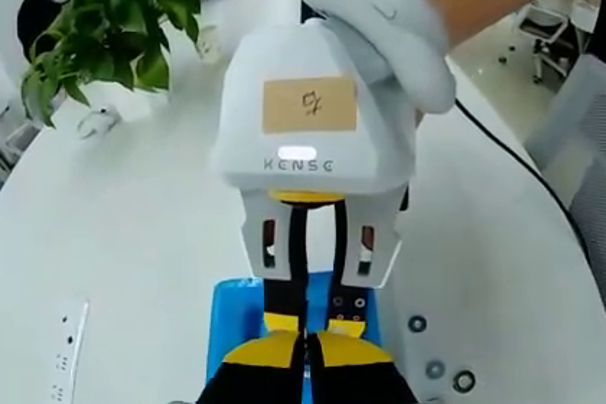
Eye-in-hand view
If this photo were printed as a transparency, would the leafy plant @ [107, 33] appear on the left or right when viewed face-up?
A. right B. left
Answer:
B
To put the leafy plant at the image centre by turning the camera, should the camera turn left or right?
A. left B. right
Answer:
A
